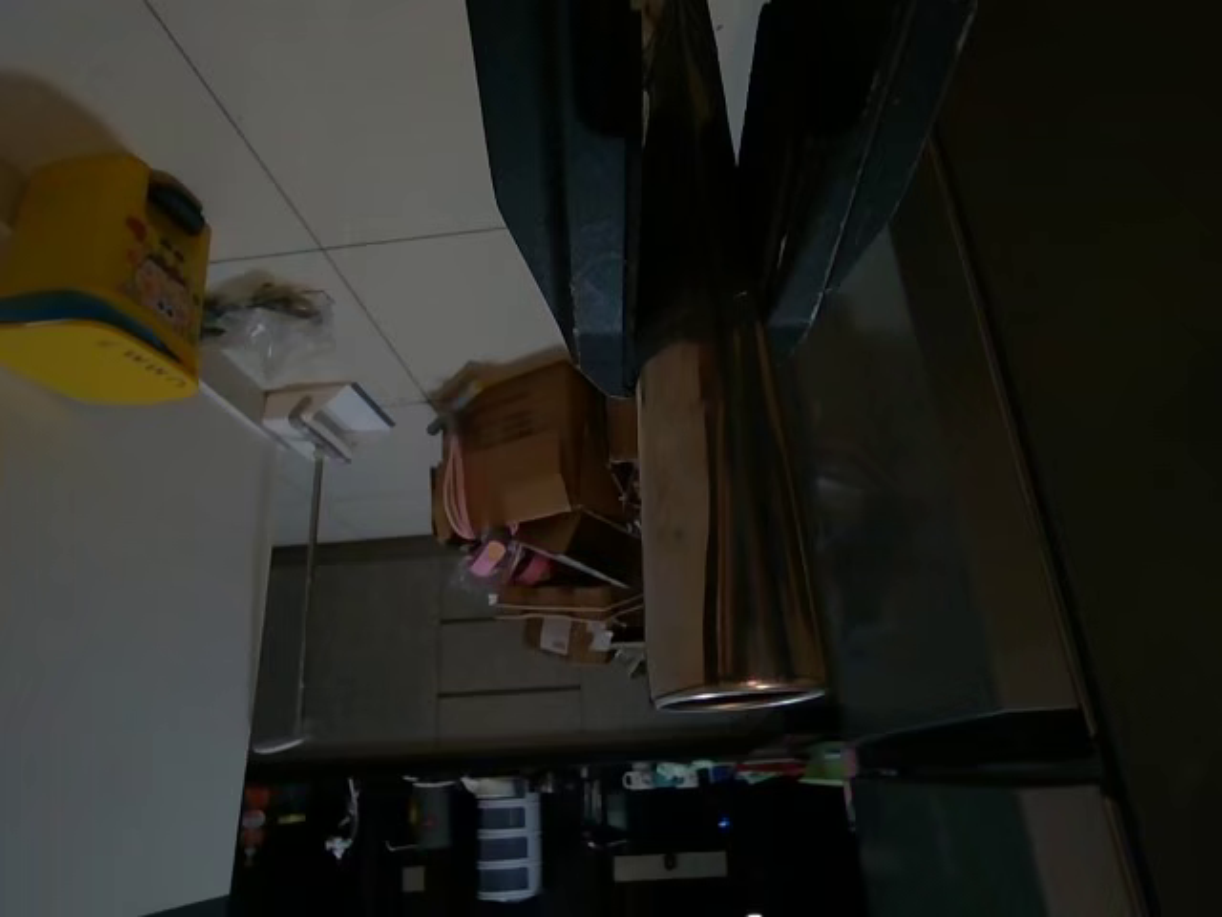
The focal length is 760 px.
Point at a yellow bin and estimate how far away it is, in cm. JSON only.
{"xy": [104, 268], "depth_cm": 95.1}
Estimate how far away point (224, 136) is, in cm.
100.2
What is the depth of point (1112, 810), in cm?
44.3
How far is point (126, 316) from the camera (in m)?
0.949
